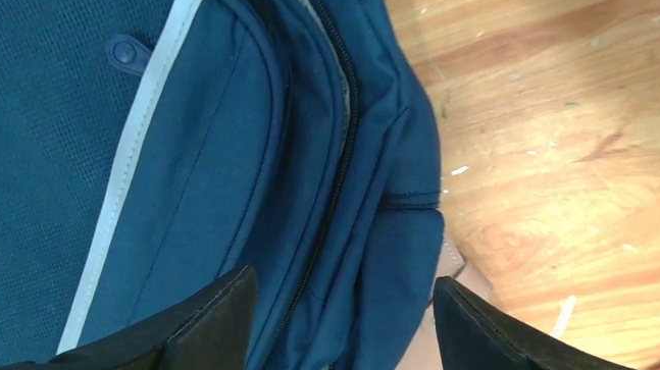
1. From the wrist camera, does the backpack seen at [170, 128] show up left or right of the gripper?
left
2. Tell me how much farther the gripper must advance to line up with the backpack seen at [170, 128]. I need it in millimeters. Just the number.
59
